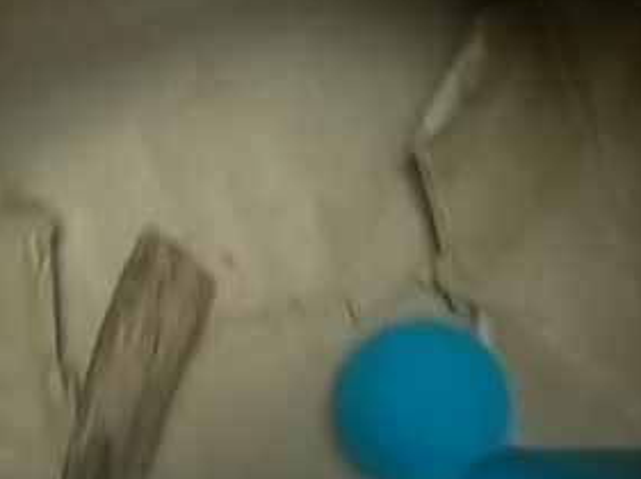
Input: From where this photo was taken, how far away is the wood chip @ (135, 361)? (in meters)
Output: 0.177 m.
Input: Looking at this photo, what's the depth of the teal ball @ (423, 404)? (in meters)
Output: Roughly 0.177 m.
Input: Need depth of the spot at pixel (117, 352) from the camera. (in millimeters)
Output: Estimated at 175 mm.
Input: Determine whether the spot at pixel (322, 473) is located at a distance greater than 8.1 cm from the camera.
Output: Yes
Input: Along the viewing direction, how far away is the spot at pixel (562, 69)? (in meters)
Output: I'd say 0.214 m.
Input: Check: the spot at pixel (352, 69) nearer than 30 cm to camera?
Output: Yes
